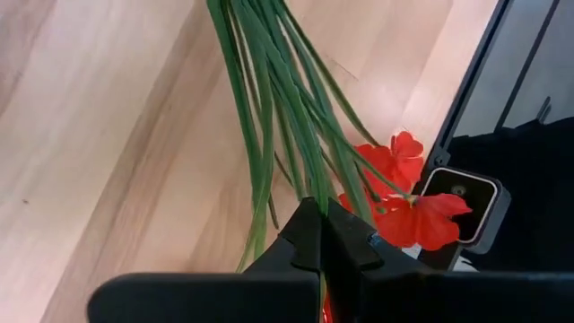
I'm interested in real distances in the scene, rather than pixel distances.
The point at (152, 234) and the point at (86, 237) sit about 2.4 centimeters from each other.
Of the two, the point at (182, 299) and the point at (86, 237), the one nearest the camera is the point at (182, 299).
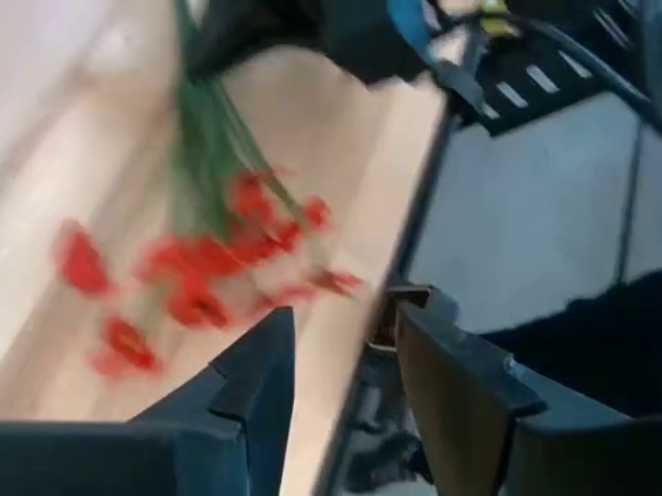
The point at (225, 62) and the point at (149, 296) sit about 13.7 centimeters from each other.
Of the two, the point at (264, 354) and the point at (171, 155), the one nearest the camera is the point at (264, 354).
